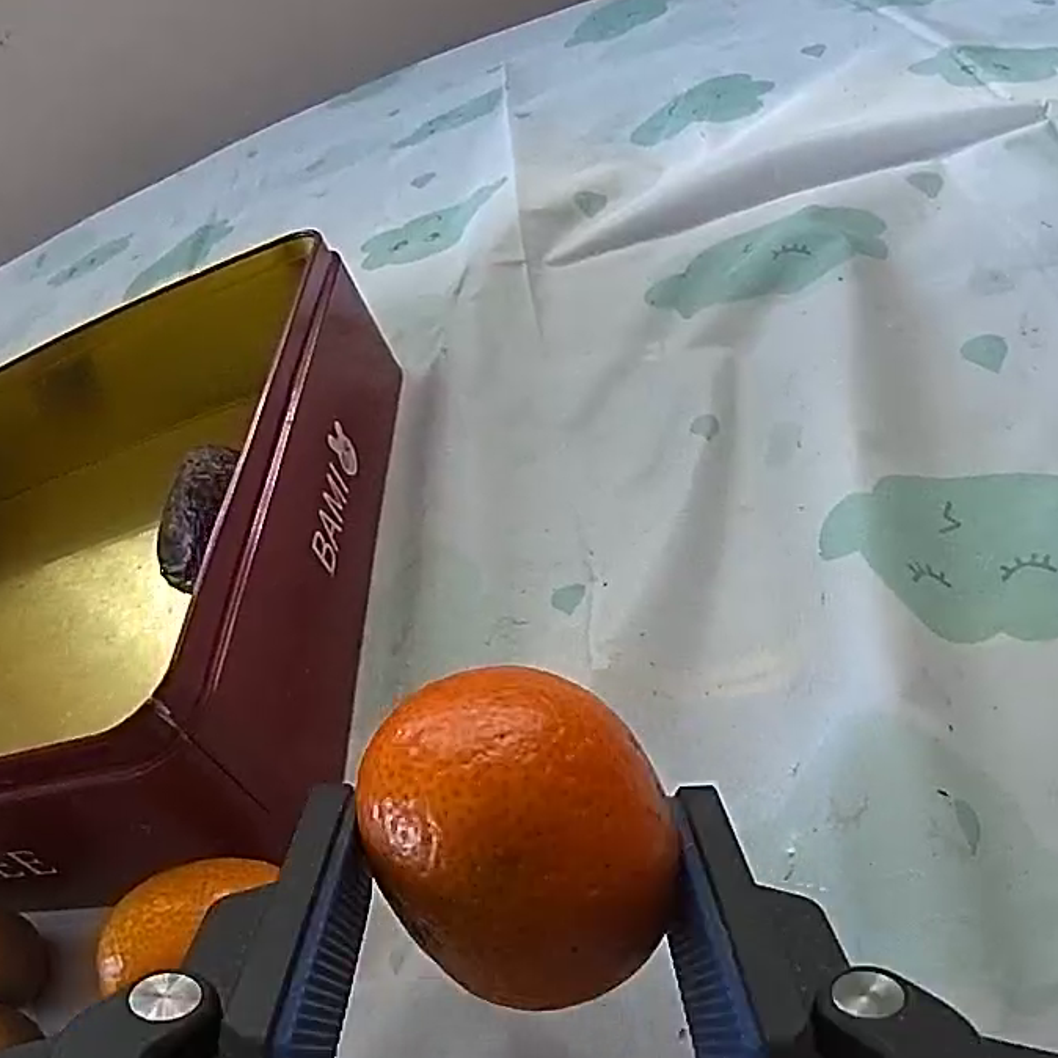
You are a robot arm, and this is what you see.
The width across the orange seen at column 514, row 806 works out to 3.3 centimetres.
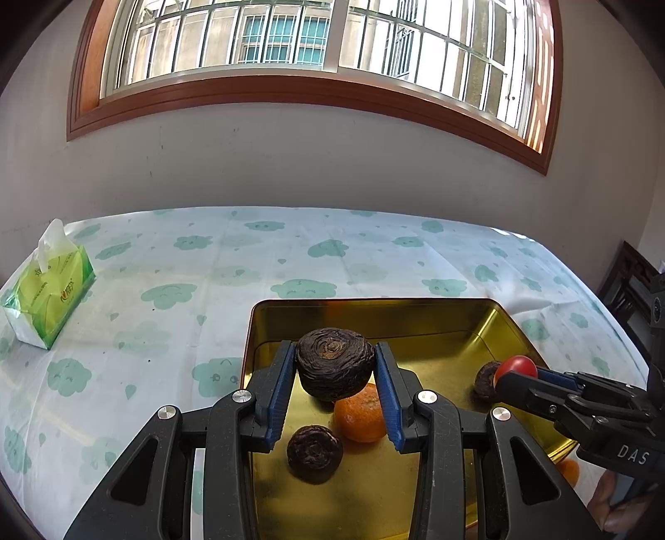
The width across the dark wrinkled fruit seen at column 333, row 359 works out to 3.5 centimetres.
